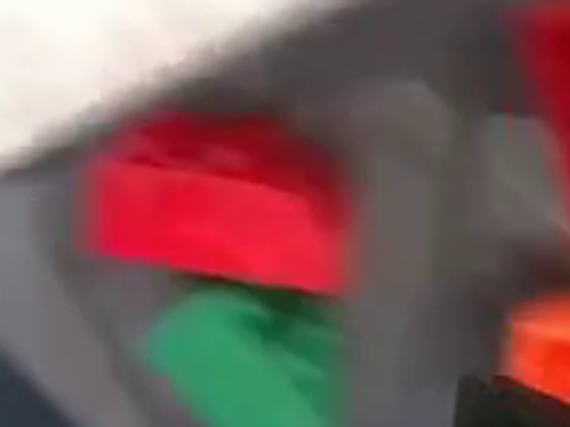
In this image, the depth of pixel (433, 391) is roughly 22.2 centimetres.
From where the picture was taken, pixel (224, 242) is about 19.0 centimetres away.
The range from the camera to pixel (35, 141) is 21.5 centimetres.
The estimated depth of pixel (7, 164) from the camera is 21.7 centimetres.
